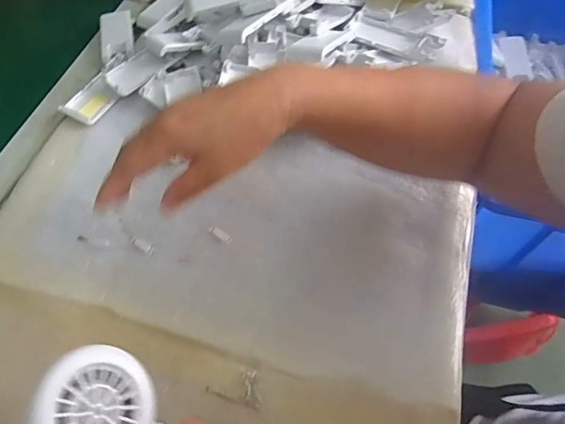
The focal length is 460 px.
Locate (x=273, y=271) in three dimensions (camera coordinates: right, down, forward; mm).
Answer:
(-9, 48, 381)

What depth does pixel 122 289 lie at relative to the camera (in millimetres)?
363

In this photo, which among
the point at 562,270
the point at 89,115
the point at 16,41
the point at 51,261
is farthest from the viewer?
the point at 16,41

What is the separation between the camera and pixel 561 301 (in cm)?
59.7

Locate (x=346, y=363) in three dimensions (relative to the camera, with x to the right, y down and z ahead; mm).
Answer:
(43, 107, 345)

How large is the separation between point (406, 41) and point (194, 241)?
1.097 feet

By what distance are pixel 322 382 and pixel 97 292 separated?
0.186m

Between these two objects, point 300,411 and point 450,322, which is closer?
point 300,411

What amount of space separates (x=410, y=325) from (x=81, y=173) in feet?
1.046

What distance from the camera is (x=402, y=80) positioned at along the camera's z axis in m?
0.324

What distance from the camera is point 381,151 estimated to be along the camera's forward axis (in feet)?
1.131

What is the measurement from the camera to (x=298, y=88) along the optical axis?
0.296 m

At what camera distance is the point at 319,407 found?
0.331 meters

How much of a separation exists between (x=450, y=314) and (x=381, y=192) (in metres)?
0.119

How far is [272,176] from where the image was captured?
43.4 centimetres

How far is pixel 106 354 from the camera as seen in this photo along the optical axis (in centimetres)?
21.7

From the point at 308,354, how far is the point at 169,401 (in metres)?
0.105

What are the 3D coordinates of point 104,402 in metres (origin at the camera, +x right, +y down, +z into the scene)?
(-0.083, 0.088, 0.209)

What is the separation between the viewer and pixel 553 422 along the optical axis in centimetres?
41.3

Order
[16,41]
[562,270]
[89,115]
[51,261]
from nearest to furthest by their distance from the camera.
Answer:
[51,261] < [89,115] < [562,270] < [16,41]

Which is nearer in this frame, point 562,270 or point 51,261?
point 51,261

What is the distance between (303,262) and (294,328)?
0.189 ft

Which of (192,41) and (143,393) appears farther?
(192,41)
